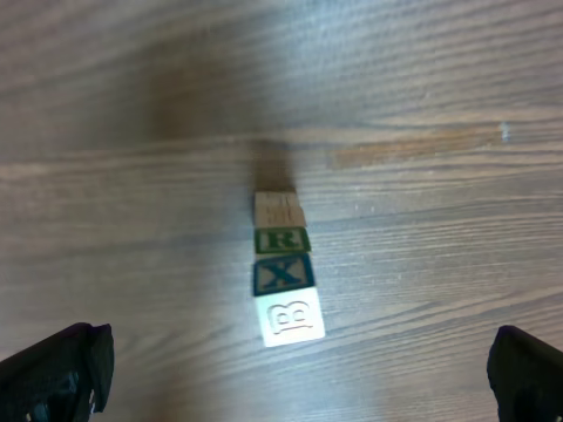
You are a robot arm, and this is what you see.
distance camera the spot at pixel (469, 361)
(Unit: centimeters) A rough figure will do. Answer: 36 centimeters
distance camera the spot at pixel (119, 273)
(Unit: centimeters) A rough figure will do. Answer: 30 centimeters
distance camera the spot at pixel (248, 174)
(Unit: centimeters) A rough figure will do. Answer: 27 centimeters
distance camera the spot at pixel (59, 113)
(Unit: centimeters) A rough figure will do. Answer: 25 centimeters
distance camera the spot at pixel (436, 300)
(Unit: centimeters) A rough figure will do. Answer: 33 centimeters
distance camera the spot at pixel (95, 69)
(Unit: centimeters) A rough figure will do. Answer: 24 centimeters
